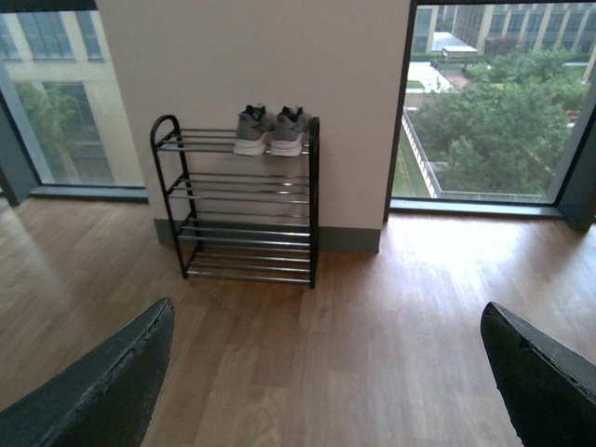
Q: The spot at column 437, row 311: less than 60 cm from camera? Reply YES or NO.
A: NO
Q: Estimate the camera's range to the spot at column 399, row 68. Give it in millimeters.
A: Around 1013 mm.
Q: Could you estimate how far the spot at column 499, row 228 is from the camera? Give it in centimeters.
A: The spot at column 499, row 228 sits about 154 cm away.
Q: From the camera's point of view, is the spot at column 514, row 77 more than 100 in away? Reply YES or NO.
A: NO
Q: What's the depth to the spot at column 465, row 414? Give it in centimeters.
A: The depth is 87 cm.
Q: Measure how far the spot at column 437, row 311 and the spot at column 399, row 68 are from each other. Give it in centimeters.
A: It's about 73 cm.
